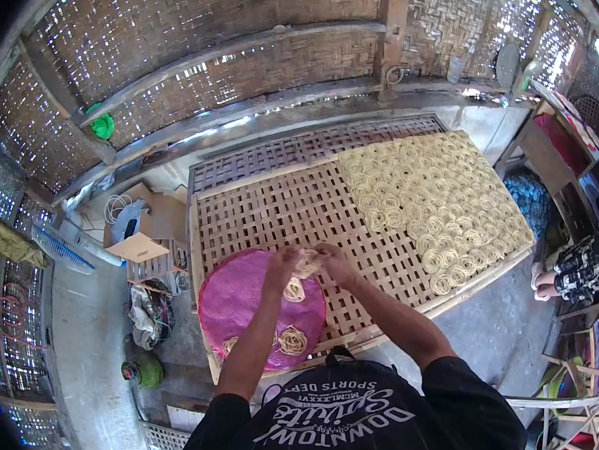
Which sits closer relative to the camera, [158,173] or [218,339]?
[218,339]

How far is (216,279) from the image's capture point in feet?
2.164

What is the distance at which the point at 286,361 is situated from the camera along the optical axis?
541 millimetres

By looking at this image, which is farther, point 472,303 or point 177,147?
point 472,303

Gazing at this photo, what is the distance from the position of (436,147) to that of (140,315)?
1.802 metres

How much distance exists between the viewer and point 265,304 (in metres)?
0.465

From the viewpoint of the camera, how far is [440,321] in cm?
111.0

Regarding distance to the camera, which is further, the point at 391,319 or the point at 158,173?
the point at 158,173

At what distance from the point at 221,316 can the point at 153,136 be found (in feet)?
2.682

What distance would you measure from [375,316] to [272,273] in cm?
23.5

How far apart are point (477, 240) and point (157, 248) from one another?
129.8 centimetres

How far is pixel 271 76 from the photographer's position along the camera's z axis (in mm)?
799

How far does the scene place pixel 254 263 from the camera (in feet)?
2.187

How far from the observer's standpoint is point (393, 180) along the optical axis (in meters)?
0.759

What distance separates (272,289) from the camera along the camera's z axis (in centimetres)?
47.8

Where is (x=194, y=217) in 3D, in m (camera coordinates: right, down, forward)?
(-0.364, -0.024, 0.768)

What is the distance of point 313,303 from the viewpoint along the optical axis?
0.611m

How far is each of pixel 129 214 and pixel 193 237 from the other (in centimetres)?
46.4

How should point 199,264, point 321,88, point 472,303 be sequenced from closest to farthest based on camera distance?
point 199,264, point 321,88, point 472,303

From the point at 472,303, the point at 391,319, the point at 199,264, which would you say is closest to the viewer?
the point at 391,319

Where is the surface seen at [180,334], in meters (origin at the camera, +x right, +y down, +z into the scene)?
(-0.762, 0.685, 1.252)

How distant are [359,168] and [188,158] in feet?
2.415

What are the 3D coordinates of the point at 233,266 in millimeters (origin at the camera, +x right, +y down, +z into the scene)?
(-193, 121, 670)
